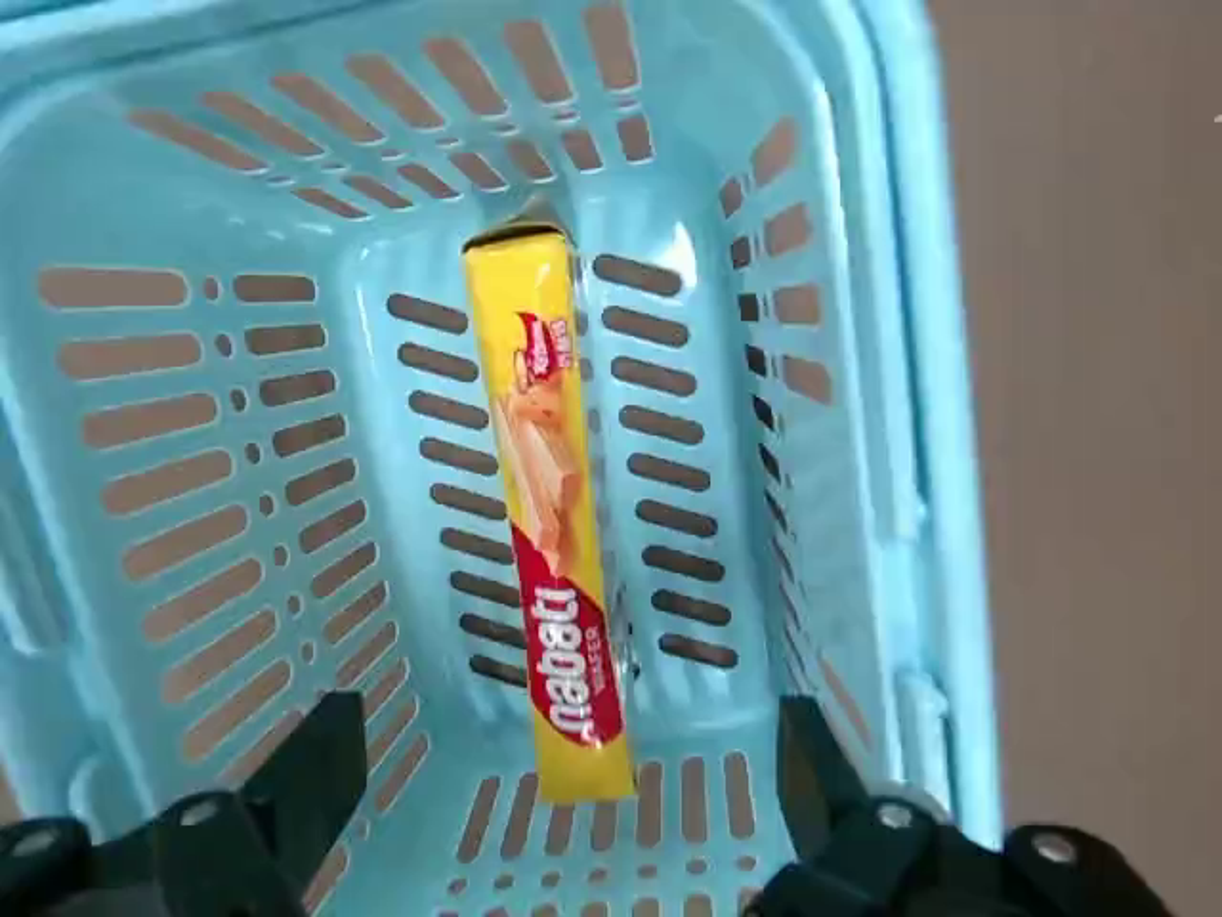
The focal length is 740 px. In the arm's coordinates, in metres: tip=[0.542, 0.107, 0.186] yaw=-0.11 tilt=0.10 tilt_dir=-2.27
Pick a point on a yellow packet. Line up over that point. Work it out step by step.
Yellow packet: at (552, 593)
Where the gripper would land: (609, 562)
Offset right in the picture ≈ -0.018 m
Offset up in the picture ≈ -0.008 m
Picture right, in the arm's axes = (cos(yaw), sin(yaw)) = (cos(-0.11), sin(-0.11)) = (0.994, -0.110)
Picture up, in the arm's axes = (-sin(yaw), cos(yaw)) = (0.110, 0.994)
Move = offset right · picture right + offset up · picture up = -0.018 · (0.994, -0.110) + (-0.008) · (0.110, 0.994) = (-0.019, -0.006) m
Goal = tip + move = (0.542, 0.107) + (-0.019, -0.006) = (0.523, 0.101) m
Length of the move = √((-0.019)² + (-0.006)²) = 0.01992 m
Already lined up (within 0.02 m)? 0.01992 < 0.02, so yes
